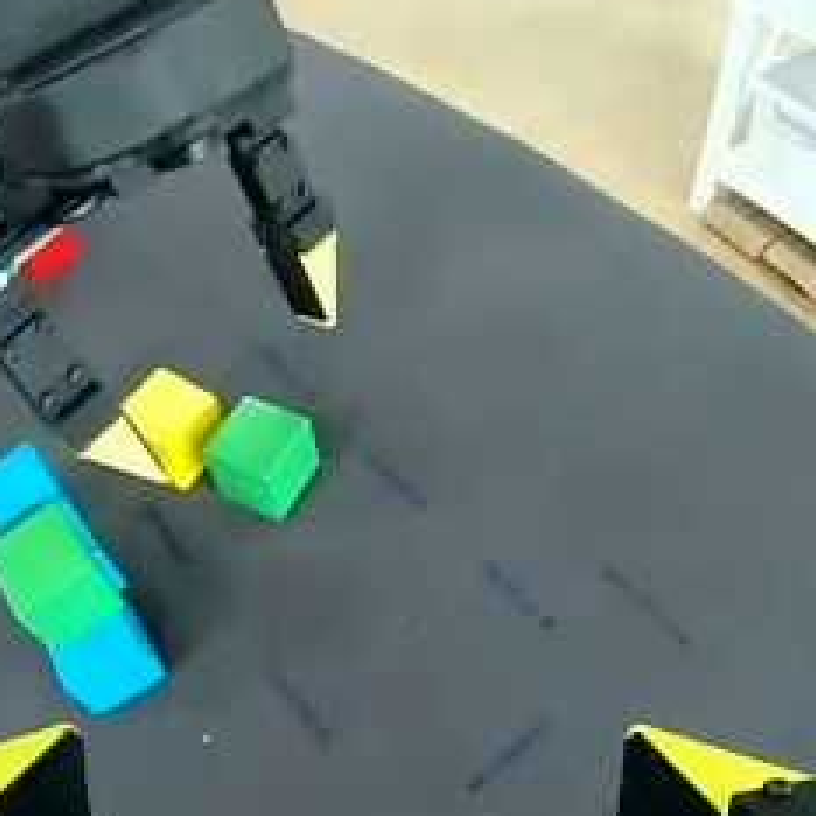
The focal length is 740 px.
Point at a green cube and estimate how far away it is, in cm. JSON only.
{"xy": [267, 450], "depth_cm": 26.4}
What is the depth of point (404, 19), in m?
2.147
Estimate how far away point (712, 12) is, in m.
2.229
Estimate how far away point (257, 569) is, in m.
0.271
